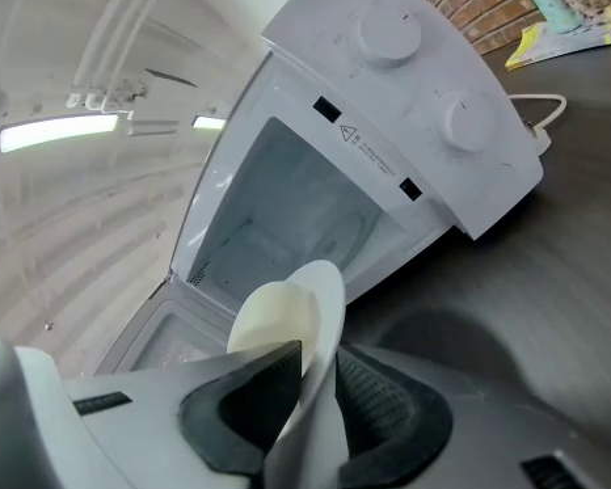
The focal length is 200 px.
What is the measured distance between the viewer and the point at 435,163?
0.124m

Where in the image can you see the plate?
(306, 384)

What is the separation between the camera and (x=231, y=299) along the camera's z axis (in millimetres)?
330

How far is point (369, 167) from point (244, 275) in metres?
0.320

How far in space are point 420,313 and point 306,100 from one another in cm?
22.4

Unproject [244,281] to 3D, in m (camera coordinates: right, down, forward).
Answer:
(-0.122, 0.073, 0.384)

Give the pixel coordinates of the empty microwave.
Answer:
(342, 175)

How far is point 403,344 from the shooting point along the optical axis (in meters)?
0.168

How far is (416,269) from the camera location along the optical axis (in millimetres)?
211

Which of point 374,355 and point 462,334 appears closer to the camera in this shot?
point 374,355

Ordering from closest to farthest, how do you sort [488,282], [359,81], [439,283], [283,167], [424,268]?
1. [359,81]
2. [488,282]
3. [439,283]
4. [424,268]
5. [283,167]

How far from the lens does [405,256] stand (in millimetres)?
207

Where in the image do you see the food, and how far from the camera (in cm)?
(268,317), 13.7 cm

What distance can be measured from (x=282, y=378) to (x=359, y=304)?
19.9 cm

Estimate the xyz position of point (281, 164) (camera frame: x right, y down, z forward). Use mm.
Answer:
(-56, -181, 429)

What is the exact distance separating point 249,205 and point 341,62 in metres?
0.378

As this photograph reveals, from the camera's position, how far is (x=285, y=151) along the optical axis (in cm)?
39.6

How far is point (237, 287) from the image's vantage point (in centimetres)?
36.2

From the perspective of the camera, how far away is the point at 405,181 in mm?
165

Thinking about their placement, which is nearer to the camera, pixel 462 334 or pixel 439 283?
pixel 462 334
